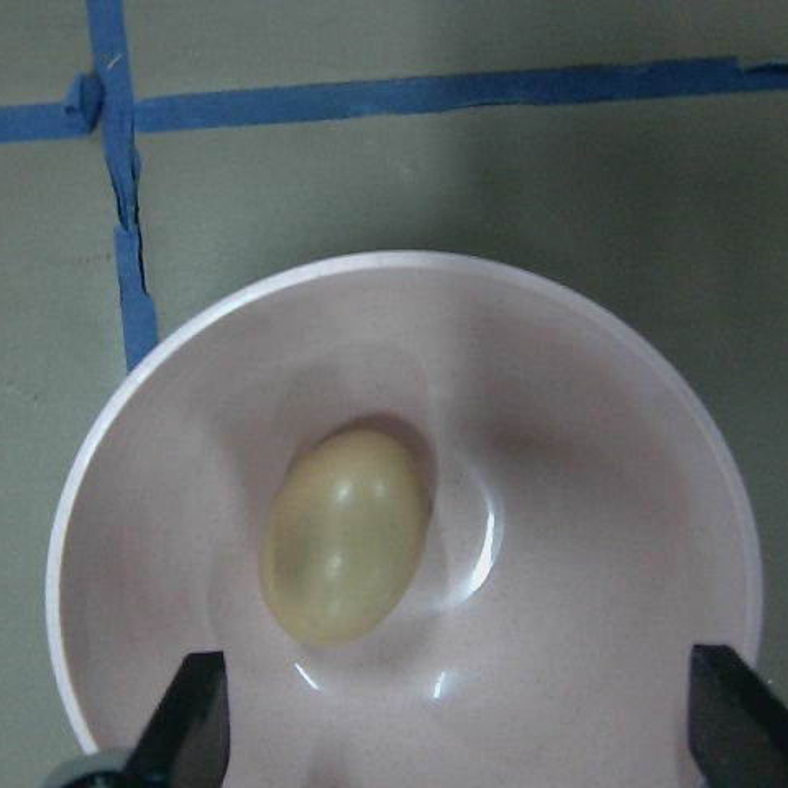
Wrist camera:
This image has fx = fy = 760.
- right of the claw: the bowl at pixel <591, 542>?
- Yep.
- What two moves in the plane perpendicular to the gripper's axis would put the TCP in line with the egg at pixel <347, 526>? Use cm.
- Left: 2.5cm and up: 2.0cm.
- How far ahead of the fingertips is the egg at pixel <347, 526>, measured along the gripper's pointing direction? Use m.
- 0.036m.
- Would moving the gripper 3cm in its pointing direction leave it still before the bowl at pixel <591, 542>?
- Yep.
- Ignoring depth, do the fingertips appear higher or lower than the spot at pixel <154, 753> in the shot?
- Higher.
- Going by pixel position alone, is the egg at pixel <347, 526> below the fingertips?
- Nope.
